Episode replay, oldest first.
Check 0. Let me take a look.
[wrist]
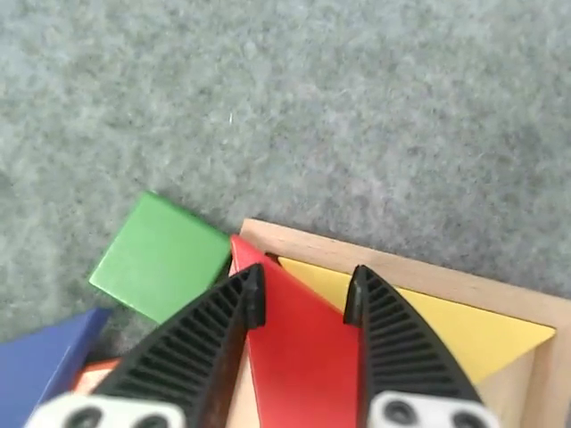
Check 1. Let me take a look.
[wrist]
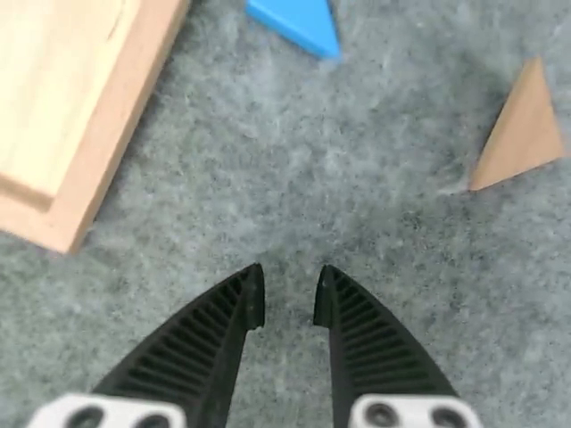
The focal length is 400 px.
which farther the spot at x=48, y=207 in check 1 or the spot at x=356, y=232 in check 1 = the spot at x=356, y=232 in check 1
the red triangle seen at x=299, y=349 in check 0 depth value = 5 inches
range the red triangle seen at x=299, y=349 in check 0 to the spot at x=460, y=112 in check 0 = 4 inches
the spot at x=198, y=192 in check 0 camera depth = 6 inches
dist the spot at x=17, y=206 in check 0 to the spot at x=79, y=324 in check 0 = 2 inches
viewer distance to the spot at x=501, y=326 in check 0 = 6 inches
